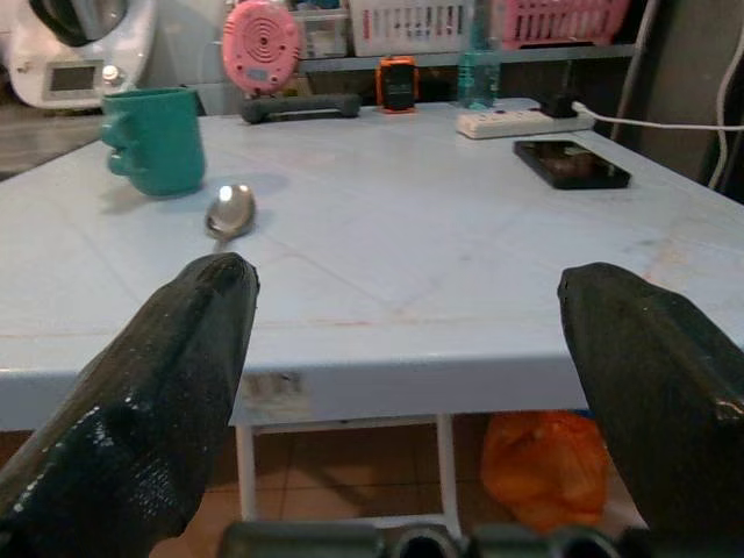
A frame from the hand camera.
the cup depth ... 0.422 meters
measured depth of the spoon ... 0.371 meters
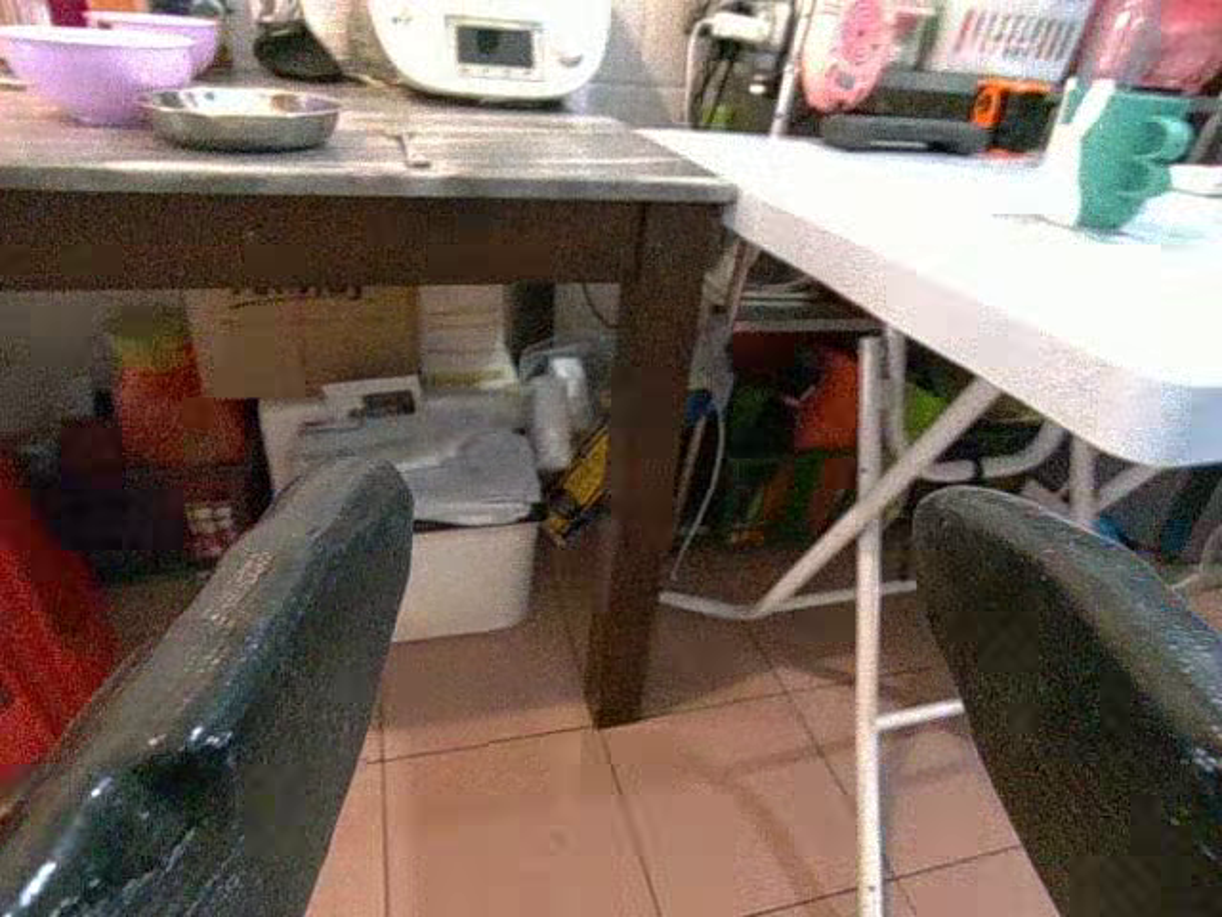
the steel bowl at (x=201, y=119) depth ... 0.568 meters
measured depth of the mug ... 0.545 meters
